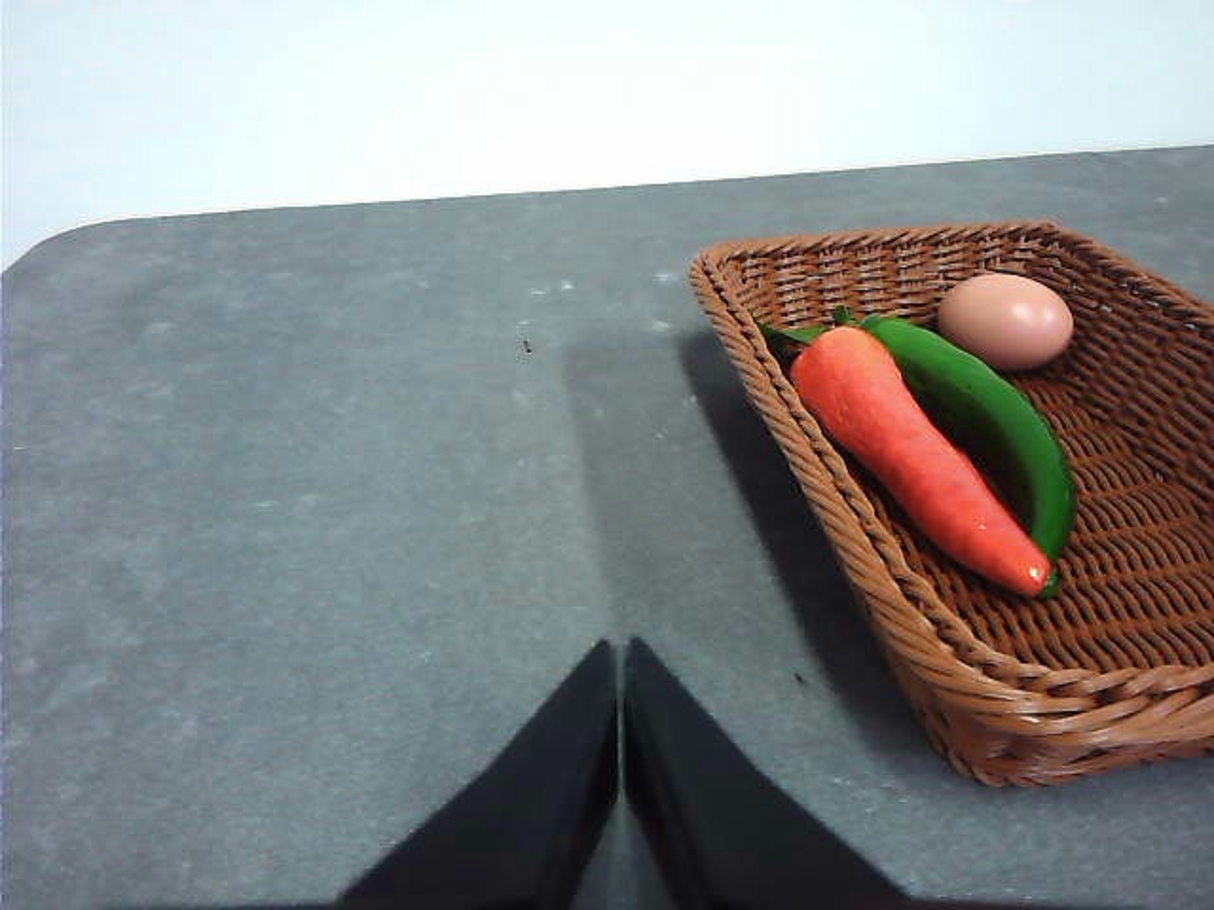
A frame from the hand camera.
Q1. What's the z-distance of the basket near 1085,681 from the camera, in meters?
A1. 0.187 m.

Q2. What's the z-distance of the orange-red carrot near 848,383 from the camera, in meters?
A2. 0.337 m.

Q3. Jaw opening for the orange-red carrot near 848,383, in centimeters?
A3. 2.8 cm.

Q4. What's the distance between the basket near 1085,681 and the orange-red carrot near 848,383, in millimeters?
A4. 169 mm.

